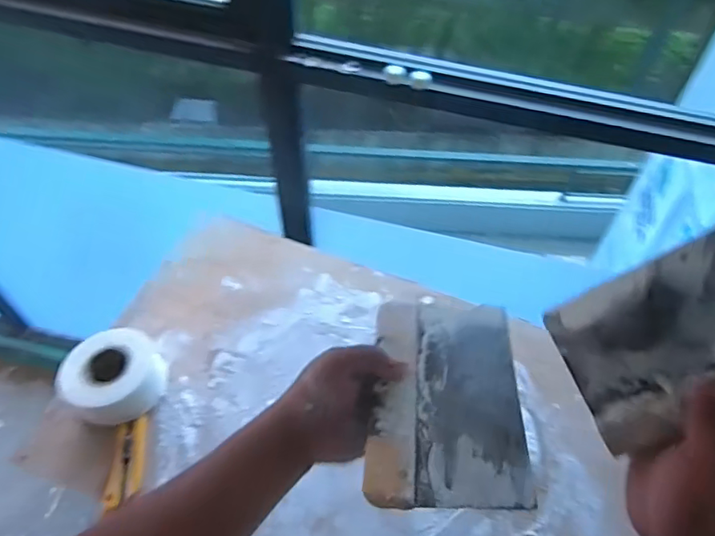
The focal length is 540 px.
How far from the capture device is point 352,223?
1517 mm

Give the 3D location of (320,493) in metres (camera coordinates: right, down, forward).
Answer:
(-0.044, 0.270, 0.654)

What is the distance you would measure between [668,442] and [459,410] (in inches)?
5.98

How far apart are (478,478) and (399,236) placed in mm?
1175

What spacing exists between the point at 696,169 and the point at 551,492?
6.694ft

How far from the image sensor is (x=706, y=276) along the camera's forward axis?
33.8 centimetres

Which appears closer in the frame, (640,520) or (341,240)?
(640,520)

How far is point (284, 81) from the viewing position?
47.82 inches

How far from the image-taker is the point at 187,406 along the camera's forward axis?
0.718 m

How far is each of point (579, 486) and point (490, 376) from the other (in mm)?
324

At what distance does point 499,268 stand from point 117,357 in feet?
3.597

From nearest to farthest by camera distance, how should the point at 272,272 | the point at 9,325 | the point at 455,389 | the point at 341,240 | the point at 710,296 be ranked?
the point at 710,296
the point at 455,389
the point at 272,272
the point at 341,240
the point at 9,325

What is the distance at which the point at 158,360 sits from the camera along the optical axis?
70.8 cm

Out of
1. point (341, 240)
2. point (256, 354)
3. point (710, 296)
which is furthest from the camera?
point (341, 240)

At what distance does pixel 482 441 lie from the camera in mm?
405

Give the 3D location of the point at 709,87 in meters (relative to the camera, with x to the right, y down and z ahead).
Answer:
(1.480, -0.760, 2.159)

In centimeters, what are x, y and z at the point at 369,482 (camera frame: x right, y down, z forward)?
(0.9, 15.2, 38.3)

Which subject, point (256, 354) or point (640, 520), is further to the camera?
point (256, 354)

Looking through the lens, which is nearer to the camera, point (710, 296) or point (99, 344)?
point (710, 296)

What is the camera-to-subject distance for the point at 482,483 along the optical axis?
14.99 inches

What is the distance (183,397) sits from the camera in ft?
2.373

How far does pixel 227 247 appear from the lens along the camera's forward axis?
96.1 centimetres

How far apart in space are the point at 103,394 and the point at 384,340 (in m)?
0.390
